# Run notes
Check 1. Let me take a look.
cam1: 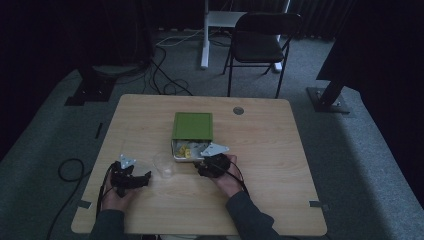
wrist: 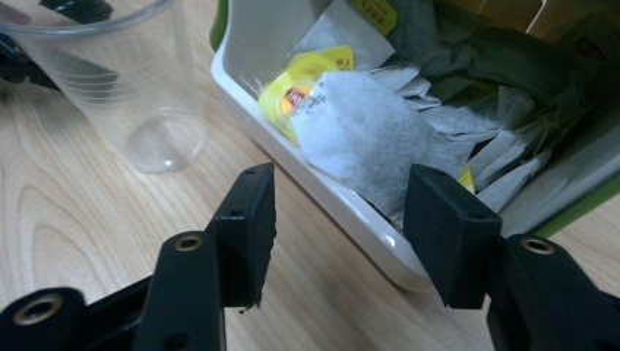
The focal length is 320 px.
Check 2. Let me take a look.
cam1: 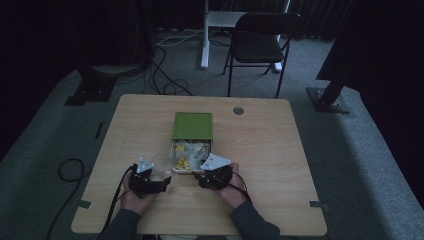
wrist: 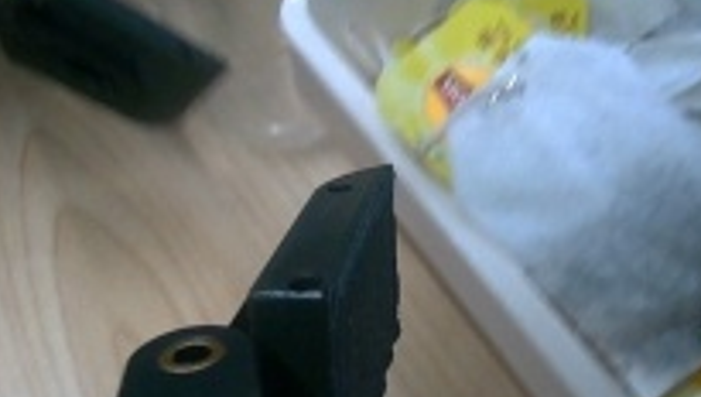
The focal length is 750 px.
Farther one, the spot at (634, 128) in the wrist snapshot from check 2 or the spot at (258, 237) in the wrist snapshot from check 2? the spot at (258, 237) in the wrist snapshot from check 2
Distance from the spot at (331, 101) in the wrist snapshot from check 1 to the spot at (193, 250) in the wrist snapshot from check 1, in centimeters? 8.8 centimeters
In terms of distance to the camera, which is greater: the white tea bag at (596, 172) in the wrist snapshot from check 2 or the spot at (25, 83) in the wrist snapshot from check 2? the spot at (25, 83) in the wrist snapshot from check 2
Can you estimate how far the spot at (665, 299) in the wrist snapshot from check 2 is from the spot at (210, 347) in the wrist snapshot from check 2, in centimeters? 8.1 centimeters
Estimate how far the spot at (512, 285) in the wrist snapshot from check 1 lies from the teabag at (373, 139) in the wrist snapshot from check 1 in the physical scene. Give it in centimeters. 7.8 centimeters
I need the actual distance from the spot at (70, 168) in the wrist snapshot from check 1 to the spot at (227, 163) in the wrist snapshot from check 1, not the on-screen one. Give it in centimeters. 8.8 centimeters
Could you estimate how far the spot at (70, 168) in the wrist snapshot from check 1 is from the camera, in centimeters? 18.0 centimeters
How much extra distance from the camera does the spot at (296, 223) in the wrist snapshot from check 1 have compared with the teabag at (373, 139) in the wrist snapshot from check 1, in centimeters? 3.9 centimeters
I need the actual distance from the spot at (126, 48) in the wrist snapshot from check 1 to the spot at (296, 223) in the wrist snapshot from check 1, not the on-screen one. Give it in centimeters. 10.8 centimeters
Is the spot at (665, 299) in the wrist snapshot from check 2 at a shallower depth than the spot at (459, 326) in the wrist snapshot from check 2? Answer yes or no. yes
